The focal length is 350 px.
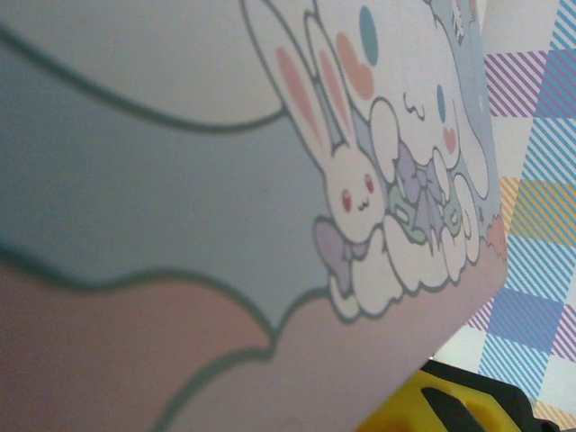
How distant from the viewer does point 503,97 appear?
0.517 metres

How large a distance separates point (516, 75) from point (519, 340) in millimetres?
413

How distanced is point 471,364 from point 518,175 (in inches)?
13.33

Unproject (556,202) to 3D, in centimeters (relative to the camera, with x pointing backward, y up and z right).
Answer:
(-50.4, 2.2, 39.5)

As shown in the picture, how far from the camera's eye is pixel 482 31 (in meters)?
0.518

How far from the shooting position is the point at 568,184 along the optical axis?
0.491 meters

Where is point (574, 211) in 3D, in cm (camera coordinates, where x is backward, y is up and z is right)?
(-49.3, 0.7, 41.1)

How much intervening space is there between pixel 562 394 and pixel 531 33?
1.780ft

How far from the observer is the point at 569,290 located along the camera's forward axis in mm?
515

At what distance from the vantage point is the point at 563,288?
0.518m

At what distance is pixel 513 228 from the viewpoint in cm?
54.2

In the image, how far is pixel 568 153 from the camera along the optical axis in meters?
0.485

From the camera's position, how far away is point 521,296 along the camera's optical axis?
55.3 cm

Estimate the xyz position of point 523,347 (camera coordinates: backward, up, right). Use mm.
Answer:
(-566, -212, 390)

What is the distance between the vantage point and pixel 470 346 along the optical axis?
0.618 m
